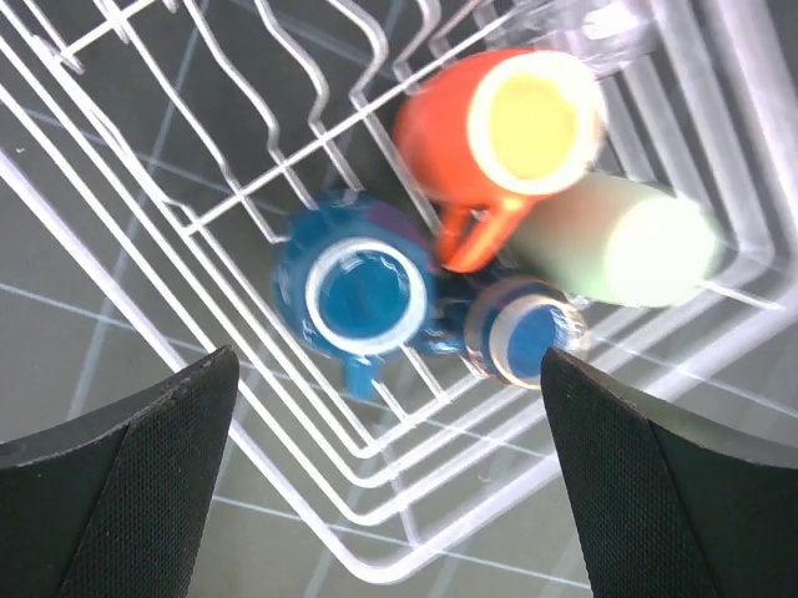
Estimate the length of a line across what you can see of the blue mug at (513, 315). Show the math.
Physical size: about 5.8 cm
Edges: (489, 375), (529, 277)
Size in the image = sqrt((529 - 489)^2 + (375 - 277)^2) = 106 px
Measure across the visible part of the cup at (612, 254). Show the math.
Physical size: about 6.2 cm
Edges: (599, 300), (633, 182)
Size in the image = sqrt((633 - 599)^2 + (300 - 182)^2) = 123 px
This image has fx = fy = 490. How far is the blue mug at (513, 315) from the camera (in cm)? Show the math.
Distance from the camera = focal length * physical size / size in the image = 490 * 5.8 / 106 = 26.8 cm
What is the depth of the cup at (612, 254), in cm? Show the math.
Distance from the camera = focal length * physical size / size in the image = 490 * 6.2 / 123 = 24.7 cm
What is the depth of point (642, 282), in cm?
23.6
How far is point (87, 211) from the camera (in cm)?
30.4
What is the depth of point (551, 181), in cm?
21.7
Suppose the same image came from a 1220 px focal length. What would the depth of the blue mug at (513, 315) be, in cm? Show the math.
Distance from the camera = focal length * physical size / size in the image = 1220 * 5.8 / 106 = 66.8 cm
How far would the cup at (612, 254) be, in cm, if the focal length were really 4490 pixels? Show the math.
Distance from the camera = focal length * physical size / size in the image = 4490 * 6.2 / 123 = 226.3 cm
